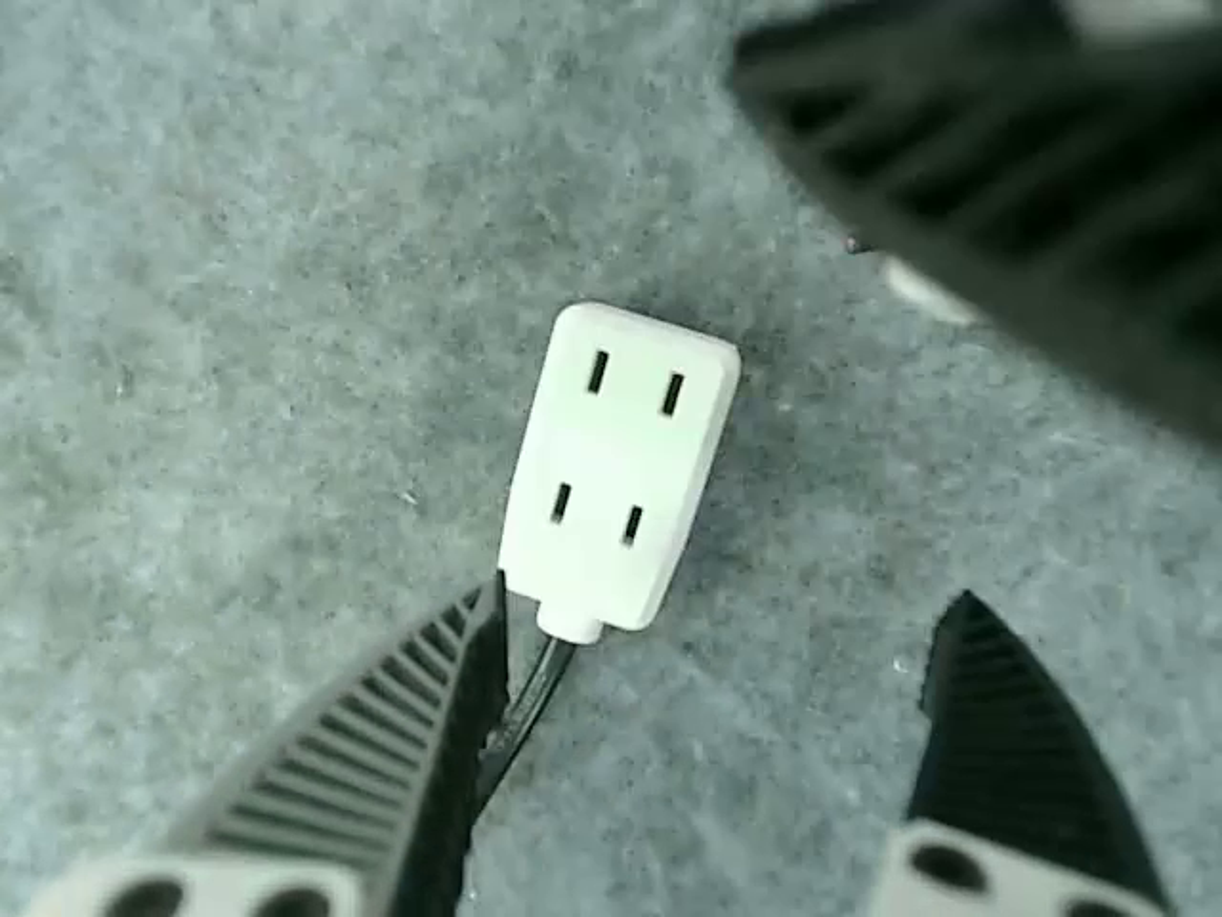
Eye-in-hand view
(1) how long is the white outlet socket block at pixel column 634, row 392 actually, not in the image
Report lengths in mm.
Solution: 52 mm
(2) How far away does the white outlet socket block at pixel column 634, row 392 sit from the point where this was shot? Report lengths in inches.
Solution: 4.9 in
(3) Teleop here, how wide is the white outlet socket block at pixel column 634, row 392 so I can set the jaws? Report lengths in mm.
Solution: 27 mm
